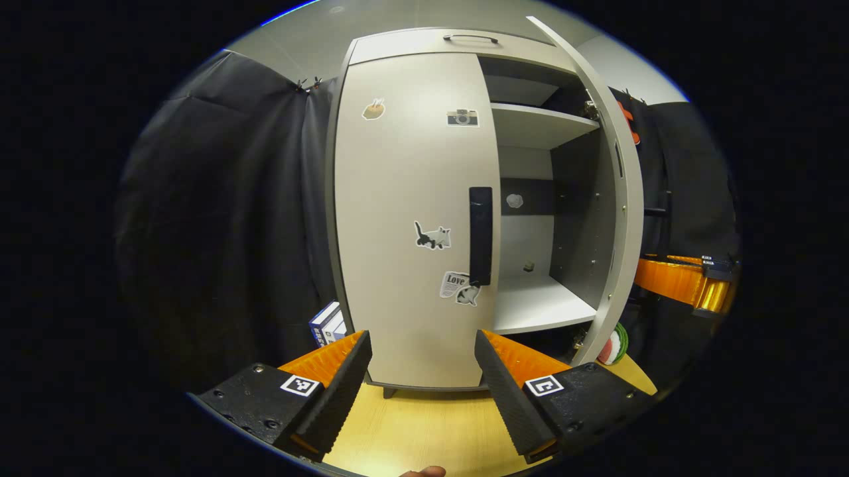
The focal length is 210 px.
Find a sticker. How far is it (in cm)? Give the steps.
Pixel: (434, 239)
Edges: (416, 234), (449, 240)
Apparent size = √((449 - 416)² + (240 - 234)²) = 34 px
Real size ≈ 5.0 cm
Depth = focal length · real size / apparent size = 210 · 5.0 / 34 = 30.9 cm
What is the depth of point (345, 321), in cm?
35.7
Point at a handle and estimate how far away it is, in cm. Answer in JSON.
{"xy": [479, 193], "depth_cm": 25.4}
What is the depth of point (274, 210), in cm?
61.4
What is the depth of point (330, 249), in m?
0.325
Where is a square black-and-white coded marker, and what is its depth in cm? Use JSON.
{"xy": [308, 385], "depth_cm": 5.9}
